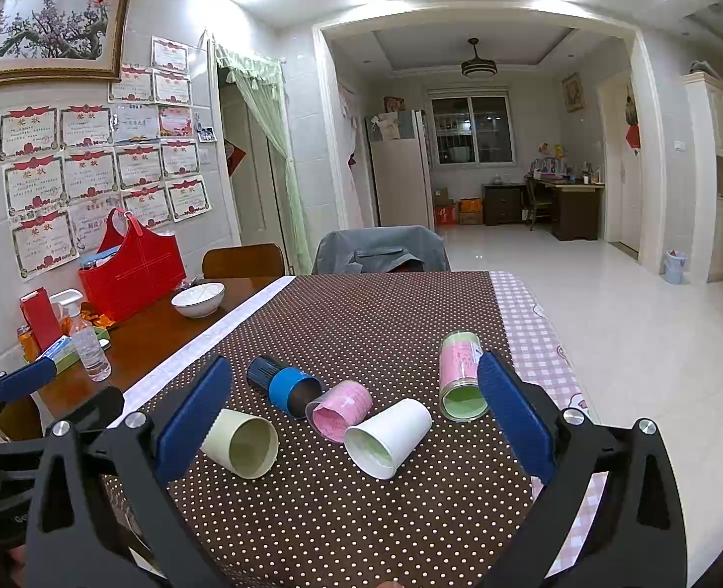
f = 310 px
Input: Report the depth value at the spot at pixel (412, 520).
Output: Approx. 25 cm.
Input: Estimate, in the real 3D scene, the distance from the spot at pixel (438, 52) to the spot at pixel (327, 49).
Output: Approx. 207 cm.
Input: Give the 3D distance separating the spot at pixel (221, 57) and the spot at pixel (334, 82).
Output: Approx. 117 cm.
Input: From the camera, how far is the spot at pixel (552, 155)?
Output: Approx. 396 cm.
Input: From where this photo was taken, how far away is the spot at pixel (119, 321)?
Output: Approx. 80 cm.
